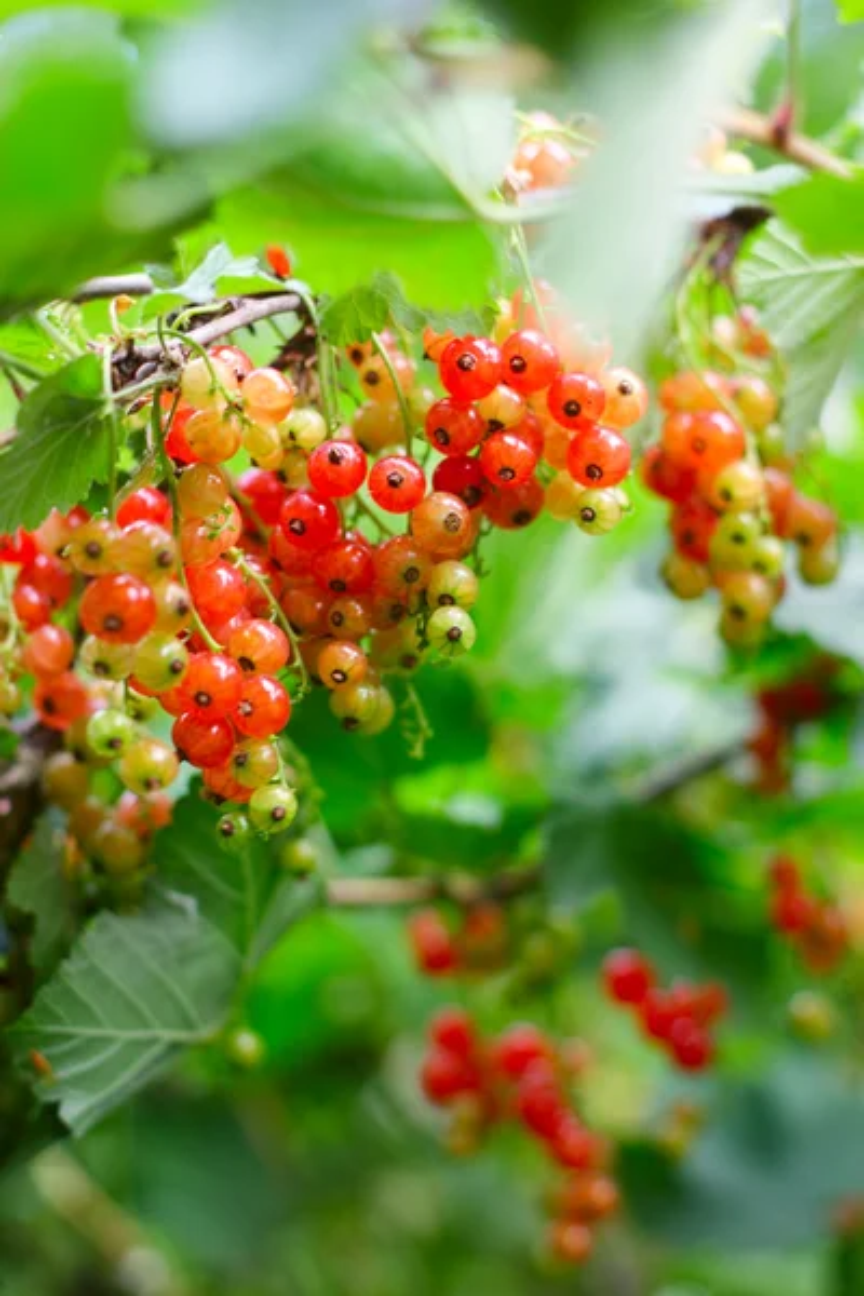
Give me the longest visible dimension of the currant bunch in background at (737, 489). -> 4.9cm
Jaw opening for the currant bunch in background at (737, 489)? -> 2.6cm
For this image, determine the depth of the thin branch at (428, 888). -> 41.2cm
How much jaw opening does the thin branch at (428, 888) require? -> 0.5cm
